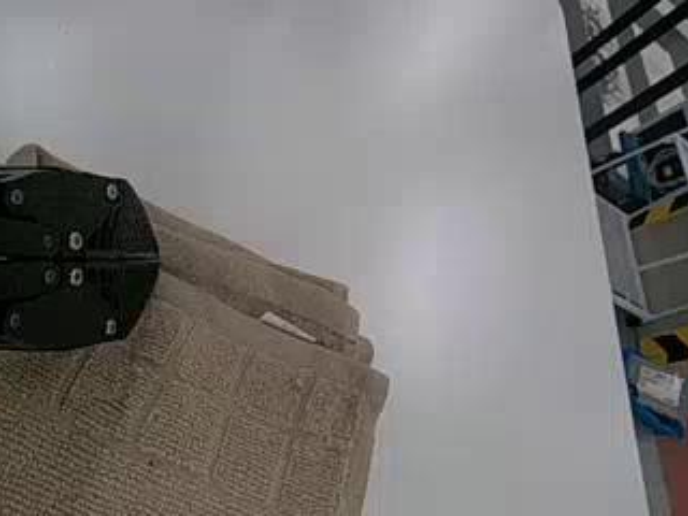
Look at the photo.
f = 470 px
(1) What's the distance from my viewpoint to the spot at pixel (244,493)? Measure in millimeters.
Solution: I'd say 208 mm.
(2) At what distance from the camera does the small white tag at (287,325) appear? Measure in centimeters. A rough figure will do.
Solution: It's about 26 cm away.
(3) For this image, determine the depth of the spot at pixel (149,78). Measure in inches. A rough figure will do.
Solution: 11 in from the camera.
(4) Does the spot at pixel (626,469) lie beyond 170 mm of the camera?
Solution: Yep.
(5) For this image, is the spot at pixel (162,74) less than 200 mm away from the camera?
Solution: Nope.
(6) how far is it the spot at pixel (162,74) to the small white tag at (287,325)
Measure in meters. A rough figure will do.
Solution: The distance is about 0.17 m.
